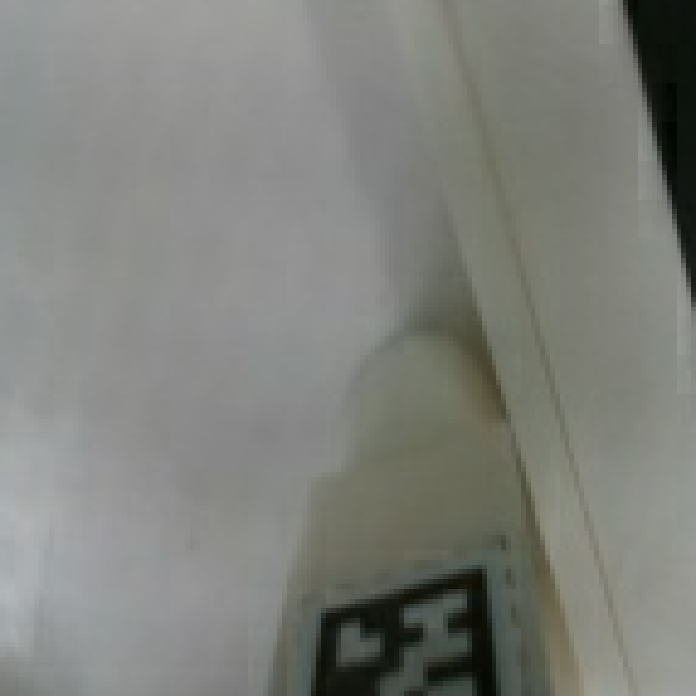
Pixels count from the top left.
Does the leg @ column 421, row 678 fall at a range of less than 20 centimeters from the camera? yes
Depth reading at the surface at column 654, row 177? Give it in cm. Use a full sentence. The image puts the surface at column 654, row 177 at a depth of 10.4 centimeters.
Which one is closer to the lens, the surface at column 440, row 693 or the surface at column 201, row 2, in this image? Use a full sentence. Between the surface at column 201, row 2 and the surface at column 440, row 693, the nearer to the camera turns out to be the surface at column 440, row 693.
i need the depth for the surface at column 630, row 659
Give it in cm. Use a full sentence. The surface at column 630, row 659 lies at roughly 11.6 centimeters from the camera.
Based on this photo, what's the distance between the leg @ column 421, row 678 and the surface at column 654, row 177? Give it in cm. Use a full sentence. The 3D distance between the leg @ column 421, row 678 and the surface at column 654, row 177 comes to 5.3 centimeters.
